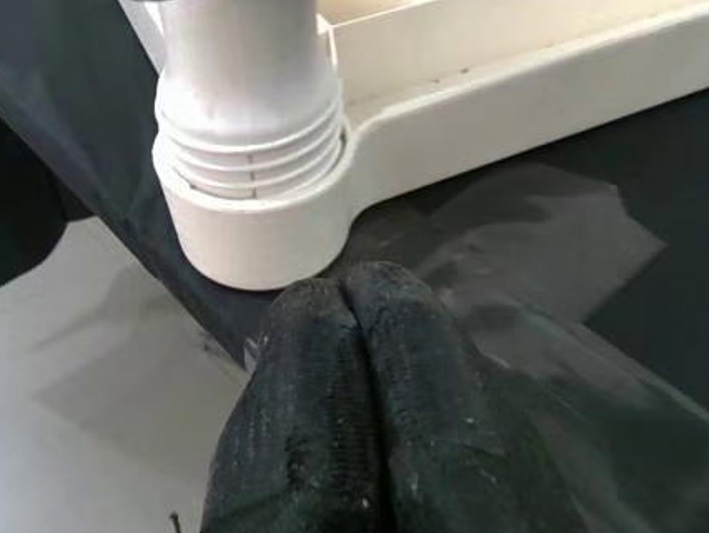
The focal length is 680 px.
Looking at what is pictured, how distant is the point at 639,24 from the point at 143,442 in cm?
74.5

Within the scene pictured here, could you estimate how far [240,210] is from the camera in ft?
0.52

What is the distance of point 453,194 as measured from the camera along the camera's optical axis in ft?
0.66

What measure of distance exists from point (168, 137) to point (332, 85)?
1.65 inches

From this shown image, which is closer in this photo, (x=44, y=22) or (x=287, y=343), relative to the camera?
(x=287, y=343)

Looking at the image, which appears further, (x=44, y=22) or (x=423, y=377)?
(x=44, y=22)

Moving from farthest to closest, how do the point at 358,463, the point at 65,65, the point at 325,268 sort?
the point at 65,65 → the point at 325,268 → the point at 358,463

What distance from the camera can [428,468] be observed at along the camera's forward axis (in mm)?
61

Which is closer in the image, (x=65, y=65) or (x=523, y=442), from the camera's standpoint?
(x=523, y=442)

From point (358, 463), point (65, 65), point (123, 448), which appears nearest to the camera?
point (358, 463)

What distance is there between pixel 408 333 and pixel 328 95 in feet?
0.31

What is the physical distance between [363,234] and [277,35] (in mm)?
69

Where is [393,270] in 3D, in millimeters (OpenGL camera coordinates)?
(5, -1, -89)

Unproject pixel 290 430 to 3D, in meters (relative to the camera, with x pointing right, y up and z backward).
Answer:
(-0.006, -0.015, -0.063)

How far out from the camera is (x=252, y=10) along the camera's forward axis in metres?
0.12

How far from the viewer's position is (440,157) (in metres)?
0.20

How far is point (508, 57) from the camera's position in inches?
7.52

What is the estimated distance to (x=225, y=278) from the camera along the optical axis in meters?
0.18

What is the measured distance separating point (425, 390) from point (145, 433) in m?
0.81

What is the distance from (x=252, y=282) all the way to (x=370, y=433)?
116mm

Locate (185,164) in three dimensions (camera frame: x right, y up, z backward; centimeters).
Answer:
(-4.1, 2.4, -15.9)

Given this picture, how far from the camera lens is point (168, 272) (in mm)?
187

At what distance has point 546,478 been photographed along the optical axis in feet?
0.20
